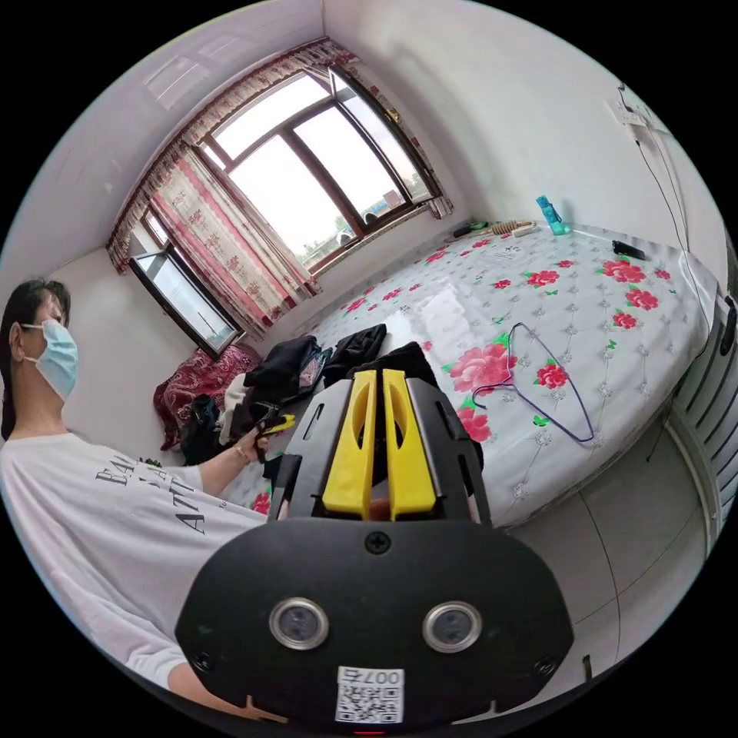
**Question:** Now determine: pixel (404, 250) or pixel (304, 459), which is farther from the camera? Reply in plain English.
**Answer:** Out of pixel (404, 250) and pixel (304, 459), the one further from the camera is pixel (404, 250).

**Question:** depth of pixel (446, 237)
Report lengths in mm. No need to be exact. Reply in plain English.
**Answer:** Pixel (446, 237) appears at a camera distance of 1645 mm.

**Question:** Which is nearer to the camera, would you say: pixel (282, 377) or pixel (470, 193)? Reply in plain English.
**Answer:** Weighing pixel (282, 377) against pixel (470, 193) for camera distance, the nearer is pixel (282, 377).

